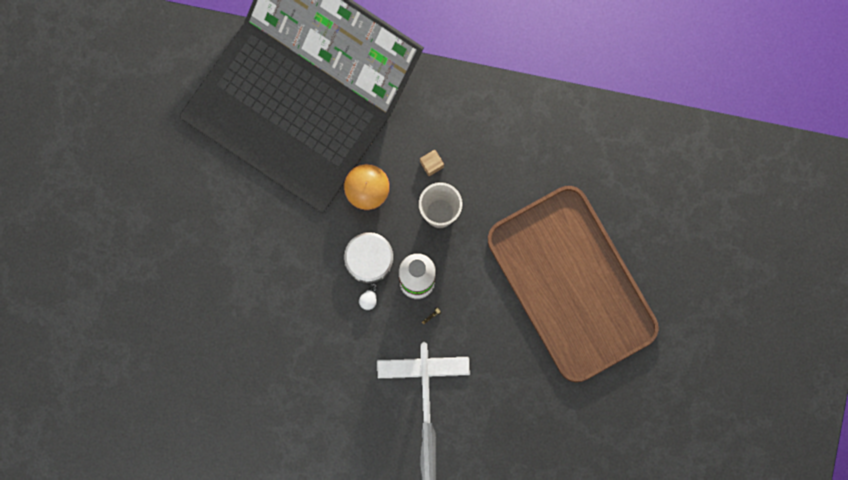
Going straight from the bottle located at column 417, row 276 to the spot at pixel column 579, row 264 covers one foot.
As the crow flies, the cup located at column 440, row 204 to the spot at pixel column 841, row 222 is two feet.
The cup located at column 440, row 204 lies at roughly fifteen feet from the camera.
The estimated depth of the can located at column 368, row 258 from the camera is fifteen feet.
From the lens, the bottle located at column 417, row 276 is about fourteen feet away.
The camera sees the block located at column 431, row 163 at a depth of fifteen feet.
The spot at pixel column 579, row 264 lies at roughly fifteen feet from the camera.
